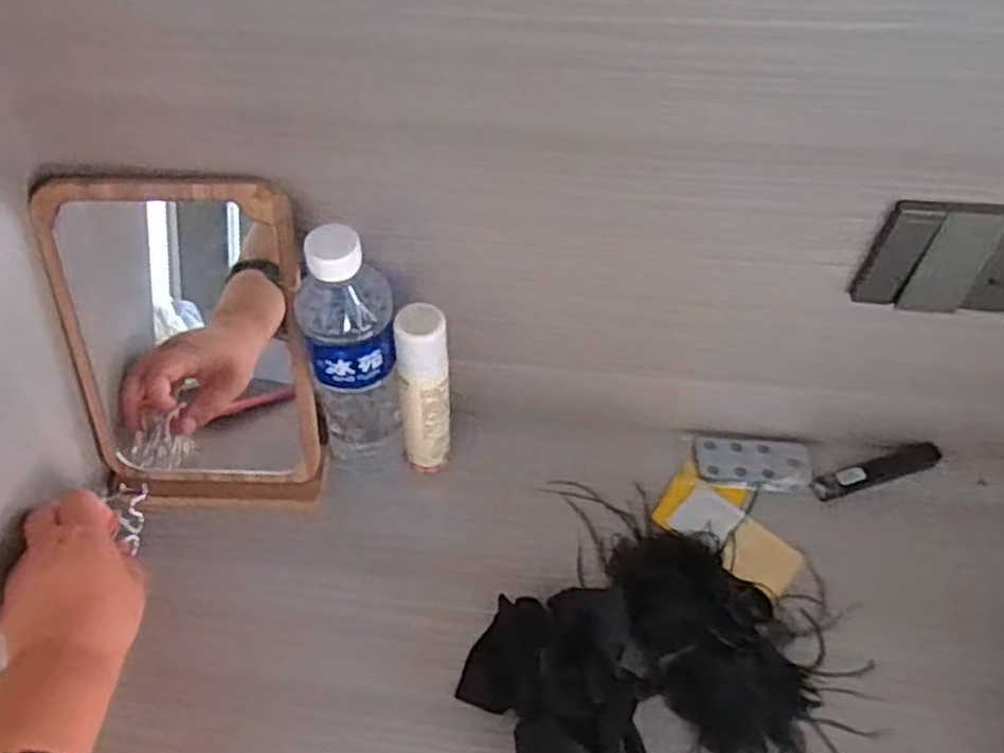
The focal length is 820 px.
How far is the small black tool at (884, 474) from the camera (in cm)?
59.8
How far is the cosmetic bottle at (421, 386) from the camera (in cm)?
56.2
